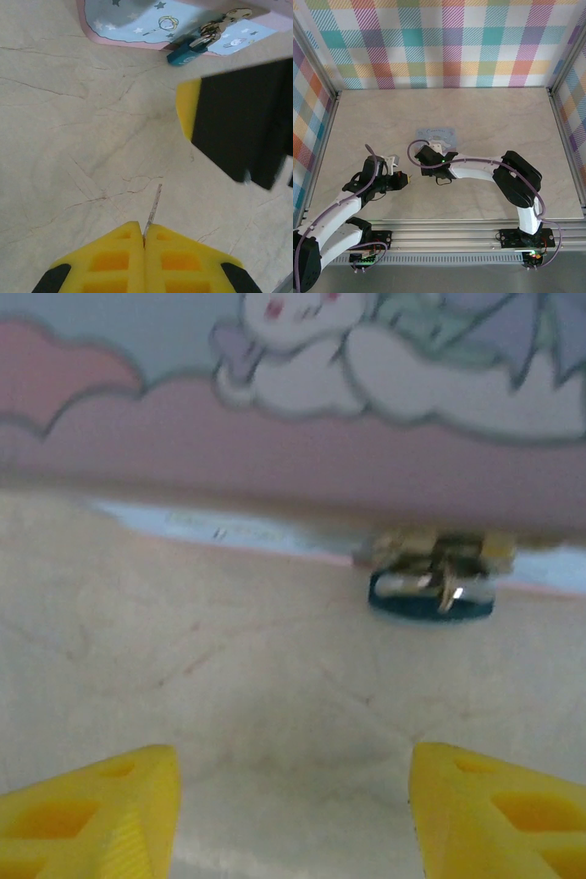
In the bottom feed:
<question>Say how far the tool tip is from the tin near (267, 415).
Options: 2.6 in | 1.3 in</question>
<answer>2.6 in</answer>
